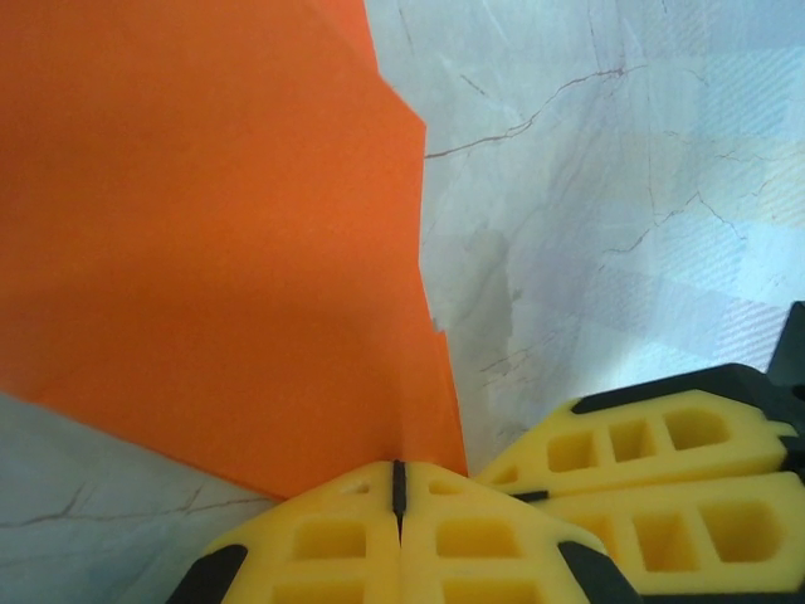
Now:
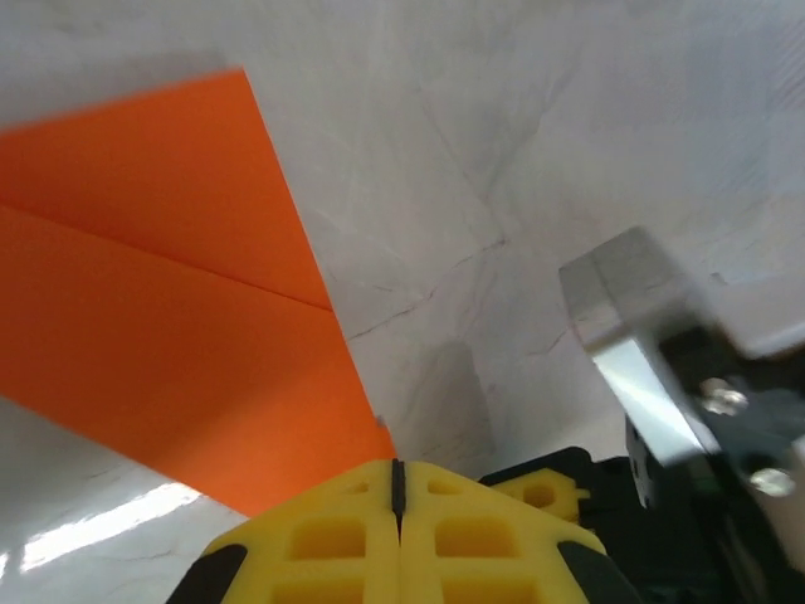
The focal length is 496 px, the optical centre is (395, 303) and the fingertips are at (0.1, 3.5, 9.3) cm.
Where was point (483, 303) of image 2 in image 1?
[583, 161]
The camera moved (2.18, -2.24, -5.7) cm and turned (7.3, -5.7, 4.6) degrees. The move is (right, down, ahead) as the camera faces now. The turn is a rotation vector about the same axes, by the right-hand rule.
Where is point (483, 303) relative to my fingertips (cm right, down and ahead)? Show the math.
Same point in image 1: (583, 161)
Lens distortion: small
Without the rotation = (583, 161) rotated by (-7.3, 5.7, -4.6) degrees = (625, 206)
Disparity in x = 625 - 483 = 142 px
Pixels from centre = 625 - 395 = 230 px
Depth = (focal length * move right - pixels from centre * move ahead) / disparity = (496 * 2.18 - 230 * (-5.7)) / 142 = (1081.28 - (-1311)) / 142 = 2392.28 / 142 = 16.8 cm
Right of the camera = (x - centre x) * depth / focal length = (483 - 395) * 16.8 / 496 = 3.0 cm
Down from the camera = (y - centre y) * depth / focal length = (303 - 303) * 16.8 / 496 = 0.0 cm
Offset = (right, down, depth) - fingertips = (3.0, 0.0, 16.8) - (0.1, 3.5, 9.3) = (2.9, -3.5, 7.5) cm
Between the fingers? no
